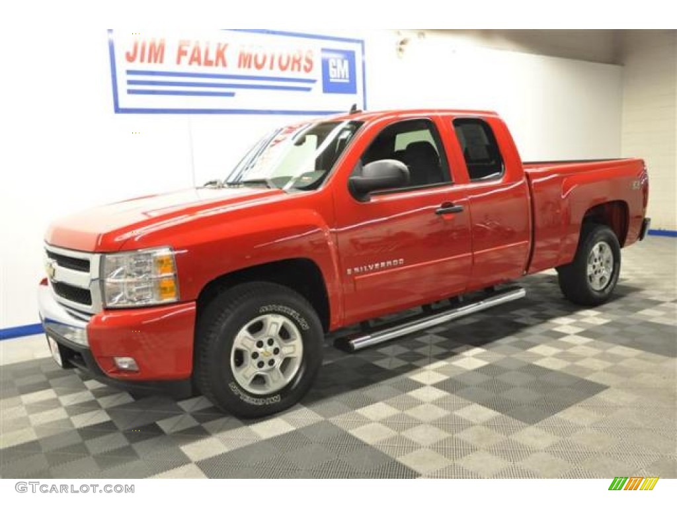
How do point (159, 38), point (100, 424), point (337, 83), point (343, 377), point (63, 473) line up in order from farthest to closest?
point (337, 83)
point (159, 38)
point (343, 377)
point (100, 424)
point (63, 473)

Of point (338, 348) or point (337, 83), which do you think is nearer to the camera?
point (338, 348)

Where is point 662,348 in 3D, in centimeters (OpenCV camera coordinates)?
(229, 67, 398)

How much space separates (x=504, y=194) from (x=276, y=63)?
10.9 ft

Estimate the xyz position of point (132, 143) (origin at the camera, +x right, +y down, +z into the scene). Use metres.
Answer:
(-2.03, -1.08, 5.54)

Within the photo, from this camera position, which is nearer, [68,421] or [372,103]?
[68,421]

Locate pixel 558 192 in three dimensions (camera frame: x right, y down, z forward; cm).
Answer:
(178, -50, 453)

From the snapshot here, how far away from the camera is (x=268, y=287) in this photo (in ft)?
10.1

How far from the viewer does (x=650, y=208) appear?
10547 mm

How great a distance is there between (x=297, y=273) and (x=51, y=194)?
10.1 feet

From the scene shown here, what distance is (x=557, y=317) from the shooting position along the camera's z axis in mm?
4836

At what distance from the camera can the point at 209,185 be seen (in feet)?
13.4

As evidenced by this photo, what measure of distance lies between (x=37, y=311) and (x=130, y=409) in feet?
8.21

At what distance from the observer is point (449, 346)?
420 cm

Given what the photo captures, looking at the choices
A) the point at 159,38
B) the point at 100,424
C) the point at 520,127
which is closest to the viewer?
the point at 100,424

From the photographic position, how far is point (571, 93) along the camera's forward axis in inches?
386

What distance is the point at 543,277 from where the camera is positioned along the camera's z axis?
654 cm

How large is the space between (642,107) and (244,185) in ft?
31.3

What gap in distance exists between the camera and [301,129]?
3.97 meters

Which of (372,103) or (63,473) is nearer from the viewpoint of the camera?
(63,473)

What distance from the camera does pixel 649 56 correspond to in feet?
33.8

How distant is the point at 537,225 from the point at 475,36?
524 centimetres

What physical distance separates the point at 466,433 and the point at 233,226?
1.58 metres
